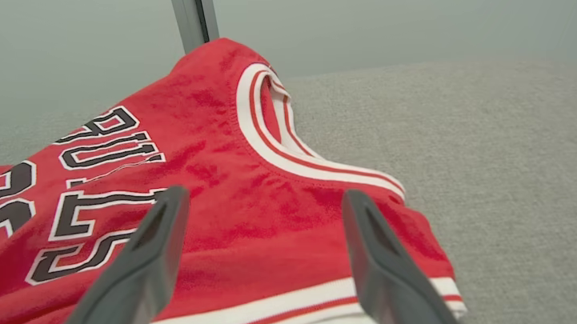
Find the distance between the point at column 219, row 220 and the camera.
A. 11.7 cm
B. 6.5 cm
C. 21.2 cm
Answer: C
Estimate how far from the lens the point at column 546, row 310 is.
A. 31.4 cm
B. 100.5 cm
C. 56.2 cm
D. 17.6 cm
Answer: D
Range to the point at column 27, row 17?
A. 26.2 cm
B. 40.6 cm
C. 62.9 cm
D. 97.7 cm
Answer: C
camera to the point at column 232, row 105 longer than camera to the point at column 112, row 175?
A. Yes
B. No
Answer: A
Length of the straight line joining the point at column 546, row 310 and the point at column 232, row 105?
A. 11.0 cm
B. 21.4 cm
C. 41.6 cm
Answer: B
